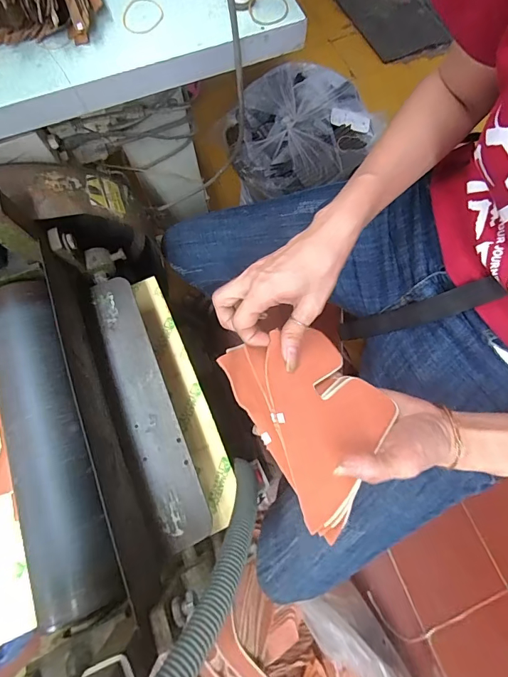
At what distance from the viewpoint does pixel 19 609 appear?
503 mm

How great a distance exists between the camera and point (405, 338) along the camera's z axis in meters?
0.453

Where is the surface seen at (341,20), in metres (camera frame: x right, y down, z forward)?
(0.333, -1.205, 1.303)

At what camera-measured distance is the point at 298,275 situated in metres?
0.338

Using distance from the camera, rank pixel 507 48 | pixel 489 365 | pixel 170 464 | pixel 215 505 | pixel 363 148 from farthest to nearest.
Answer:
pixel 363 148 → pixel 215 505 → pixel 170 464 → pixel 489 365 → pixel 507 48

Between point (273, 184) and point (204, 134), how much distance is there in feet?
0.892

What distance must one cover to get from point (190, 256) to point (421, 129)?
0.378 metres

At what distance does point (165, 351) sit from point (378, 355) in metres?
0.278

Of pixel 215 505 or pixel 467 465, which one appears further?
pixel 215 505

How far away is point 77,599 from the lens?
14.22 inches

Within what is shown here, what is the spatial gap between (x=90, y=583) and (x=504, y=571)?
0.944 meters

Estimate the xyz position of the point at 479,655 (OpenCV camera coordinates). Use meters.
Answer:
(0.442, 0.599, 0.944)

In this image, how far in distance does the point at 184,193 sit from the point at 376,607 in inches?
37.08

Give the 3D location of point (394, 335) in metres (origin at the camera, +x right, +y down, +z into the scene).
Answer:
(0.159, -0.011, 0.464)

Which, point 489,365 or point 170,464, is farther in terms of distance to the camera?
point 170,464

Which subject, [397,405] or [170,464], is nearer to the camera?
[397,405]

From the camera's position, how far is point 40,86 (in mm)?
348

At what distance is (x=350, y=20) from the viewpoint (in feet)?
4.274

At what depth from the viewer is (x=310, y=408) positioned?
0.353 metres

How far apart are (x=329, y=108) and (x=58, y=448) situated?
938 mm

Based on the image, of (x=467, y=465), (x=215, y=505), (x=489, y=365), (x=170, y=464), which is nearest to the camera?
(x=467, y=465)

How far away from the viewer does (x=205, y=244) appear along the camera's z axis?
1.948ft

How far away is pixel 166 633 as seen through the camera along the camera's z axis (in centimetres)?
35.2
